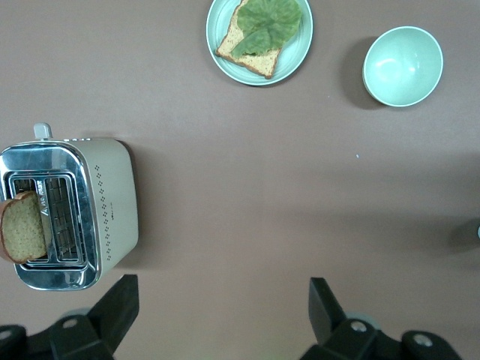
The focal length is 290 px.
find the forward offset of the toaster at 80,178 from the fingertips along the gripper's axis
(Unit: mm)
285 millimeters
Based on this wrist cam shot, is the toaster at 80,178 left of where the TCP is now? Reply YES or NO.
YES
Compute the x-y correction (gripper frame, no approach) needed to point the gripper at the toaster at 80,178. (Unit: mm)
left by 239 millimeters, up by 45 millimeters
